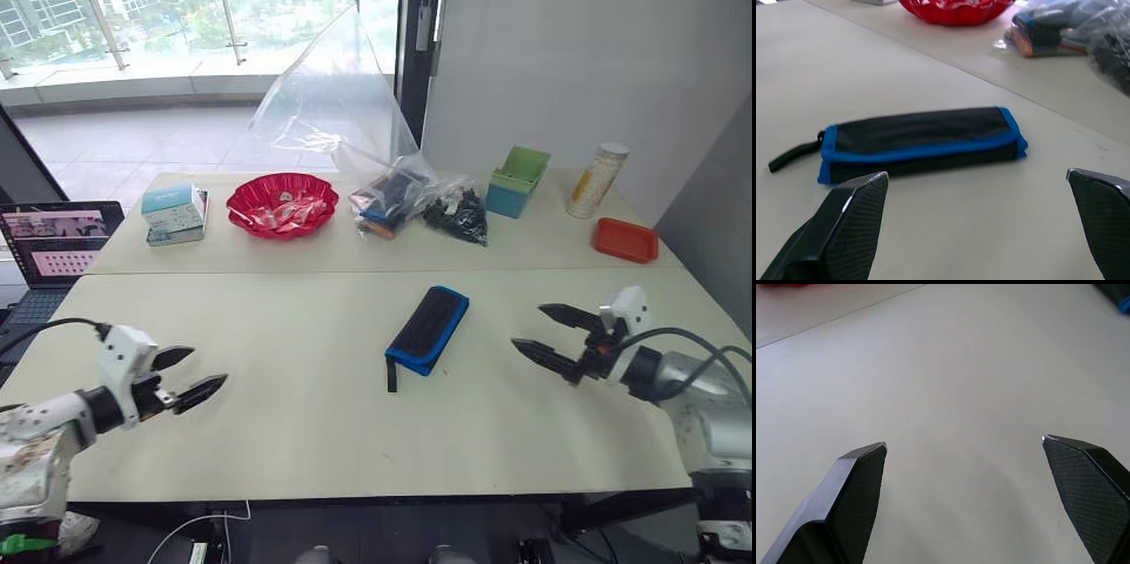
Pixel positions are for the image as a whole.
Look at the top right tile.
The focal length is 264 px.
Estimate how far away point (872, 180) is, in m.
0.086
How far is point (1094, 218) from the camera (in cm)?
8.2
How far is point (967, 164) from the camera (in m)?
0.202
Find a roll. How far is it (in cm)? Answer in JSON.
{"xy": [919, 142], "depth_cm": 20.5}
